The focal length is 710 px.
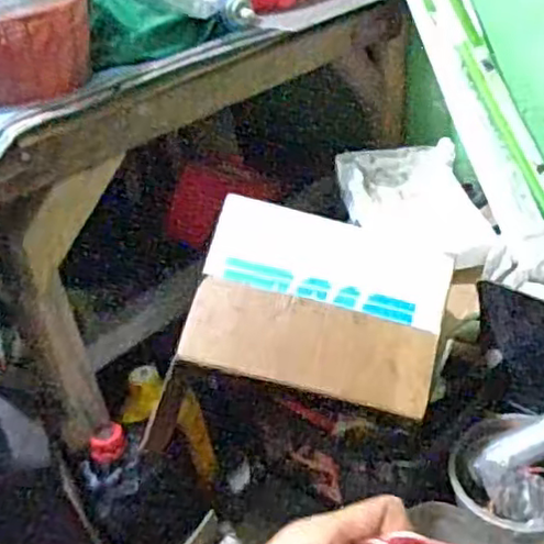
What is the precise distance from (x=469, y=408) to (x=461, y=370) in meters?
0.05

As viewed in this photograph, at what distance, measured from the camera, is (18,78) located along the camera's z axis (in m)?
0.72

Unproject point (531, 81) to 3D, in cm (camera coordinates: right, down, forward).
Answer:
(40.4, -29.7, 103.9)

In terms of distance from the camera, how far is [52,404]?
88.7 cm

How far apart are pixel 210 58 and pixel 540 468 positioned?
0.63 metres

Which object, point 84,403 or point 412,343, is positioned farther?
point 84,403

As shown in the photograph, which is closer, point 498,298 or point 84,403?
point 498,298

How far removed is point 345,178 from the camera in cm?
109.9

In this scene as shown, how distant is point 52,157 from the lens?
75.4 centimetres

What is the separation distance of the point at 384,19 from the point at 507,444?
2.123ft

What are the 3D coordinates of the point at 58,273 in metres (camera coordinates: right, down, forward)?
(-0.225, 0.000, 0.825)

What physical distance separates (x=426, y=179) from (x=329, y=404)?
1.363ft

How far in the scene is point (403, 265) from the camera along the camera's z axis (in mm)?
800

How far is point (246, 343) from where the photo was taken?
2.482ft

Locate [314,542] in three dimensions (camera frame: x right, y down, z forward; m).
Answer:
(0.020, 0.117, 0.311)

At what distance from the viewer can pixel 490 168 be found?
1.01 m

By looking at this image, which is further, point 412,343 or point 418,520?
point 418,520

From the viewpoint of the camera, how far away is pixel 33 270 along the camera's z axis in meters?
0.79

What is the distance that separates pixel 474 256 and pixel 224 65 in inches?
16.86

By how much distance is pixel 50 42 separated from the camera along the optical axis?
0.72 m

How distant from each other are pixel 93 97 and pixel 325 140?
1.448ft
